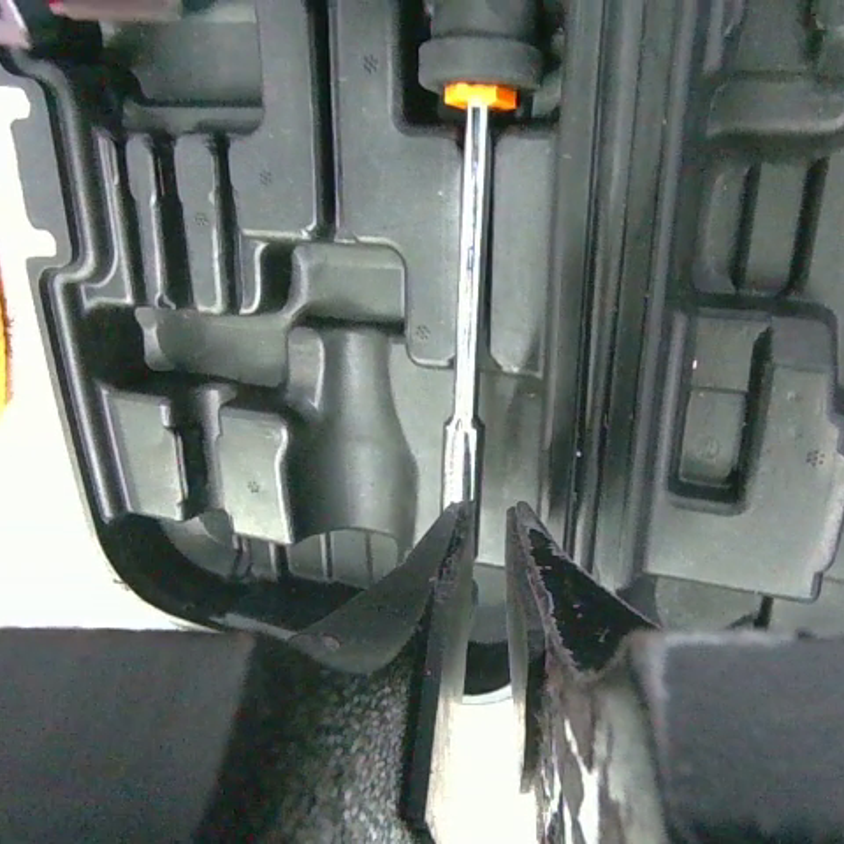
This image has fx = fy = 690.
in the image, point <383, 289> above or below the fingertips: above
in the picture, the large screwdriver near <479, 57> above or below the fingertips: above
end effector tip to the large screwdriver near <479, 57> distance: 9.1 cm
